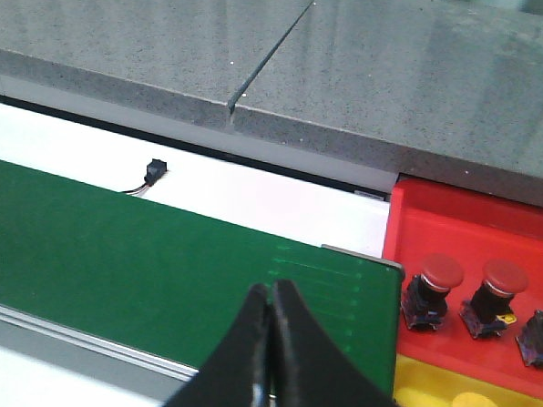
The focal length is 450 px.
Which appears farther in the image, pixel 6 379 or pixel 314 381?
pixel 6 379

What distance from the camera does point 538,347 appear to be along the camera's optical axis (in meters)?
0.409

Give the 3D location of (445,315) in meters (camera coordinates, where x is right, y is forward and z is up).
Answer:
(0.176, 0.459, -0.113)

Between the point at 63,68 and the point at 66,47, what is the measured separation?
0.051m

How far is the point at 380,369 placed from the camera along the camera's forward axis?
340 millimetres

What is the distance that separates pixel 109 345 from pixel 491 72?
2.209 ft

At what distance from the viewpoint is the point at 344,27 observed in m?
0.803

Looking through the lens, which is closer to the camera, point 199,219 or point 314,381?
point 314,381

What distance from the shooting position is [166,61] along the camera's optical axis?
0.630 metres

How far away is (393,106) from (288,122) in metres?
0.148

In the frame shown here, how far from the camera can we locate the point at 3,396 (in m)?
0.367

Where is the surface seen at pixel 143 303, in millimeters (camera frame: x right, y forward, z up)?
(-103, 362, -80)

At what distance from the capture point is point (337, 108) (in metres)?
0.574

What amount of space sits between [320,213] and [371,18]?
479mm

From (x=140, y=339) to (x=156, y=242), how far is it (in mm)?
97

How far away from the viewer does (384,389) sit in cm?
33.0

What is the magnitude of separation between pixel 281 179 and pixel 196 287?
10.38 inches

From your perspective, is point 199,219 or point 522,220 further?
point 522,220

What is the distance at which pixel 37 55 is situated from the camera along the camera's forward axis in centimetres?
60.1

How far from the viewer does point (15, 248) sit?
15.45 inches

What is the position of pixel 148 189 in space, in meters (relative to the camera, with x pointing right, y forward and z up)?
(-0.155, 0.568, 0.017)

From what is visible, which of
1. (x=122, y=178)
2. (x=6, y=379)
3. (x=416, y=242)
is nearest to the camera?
(x=6, y=379)

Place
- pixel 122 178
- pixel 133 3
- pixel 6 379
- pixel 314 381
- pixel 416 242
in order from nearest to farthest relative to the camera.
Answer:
pixel 314 381, pixel 6 379, pixel 416 242, pixel 122 178, pixel 133 3
